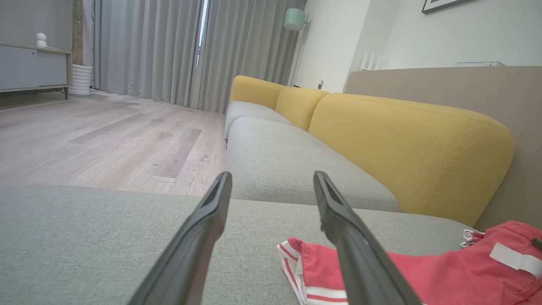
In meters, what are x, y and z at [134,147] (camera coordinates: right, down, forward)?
(-0.927, -0.094, 1.395)

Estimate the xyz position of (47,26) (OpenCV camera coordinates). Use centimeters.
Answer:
(-236.0, -143.2, 200.6)

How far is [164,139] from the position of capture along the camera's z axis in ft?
5.547

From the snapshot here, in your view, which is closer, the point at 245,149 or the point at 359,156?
the point at 245,149

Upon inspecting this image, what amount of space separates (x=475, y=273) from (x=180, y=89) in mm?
3695

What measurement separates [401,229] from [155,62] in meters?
3.712

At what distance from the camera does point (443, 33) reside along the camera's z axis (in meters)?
1.264

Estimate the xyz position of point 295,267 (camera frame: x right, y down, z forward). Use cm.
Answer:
(2.8, 12.2, 23.5)

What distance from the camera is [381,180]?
2.788 feet

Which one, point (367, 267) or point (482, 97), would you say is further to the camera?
point (482, 97)

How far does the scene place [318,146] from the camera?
1.035 metres

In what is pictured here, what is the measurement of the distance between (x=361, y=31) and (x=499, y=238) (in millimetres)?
1858

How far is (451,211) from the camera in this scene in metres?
0.681

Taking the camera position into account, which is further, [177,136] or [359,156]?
[177,136]

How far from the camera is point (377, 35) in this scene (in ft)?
5.608

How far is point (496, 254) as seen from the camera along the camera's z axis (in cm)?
28.8

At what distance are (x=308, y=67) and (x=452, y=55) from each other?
176.6cm

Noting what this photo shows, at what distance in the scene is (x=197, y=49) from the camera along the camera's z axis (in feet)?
10.315

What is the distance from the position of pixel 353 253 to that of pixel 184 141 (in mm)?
1876

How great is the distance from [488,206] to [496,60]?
0.798 m

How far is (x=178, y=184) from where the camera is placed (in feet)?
3.579

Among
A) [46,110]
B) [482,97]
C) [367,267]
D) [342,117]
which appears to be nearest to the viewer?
[367,267]

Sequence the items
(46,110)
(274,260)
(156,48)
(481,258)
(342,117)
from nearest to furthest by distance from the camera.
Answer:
(274,260) < (481,258) < (342,117) < (46,110) < (156,48)
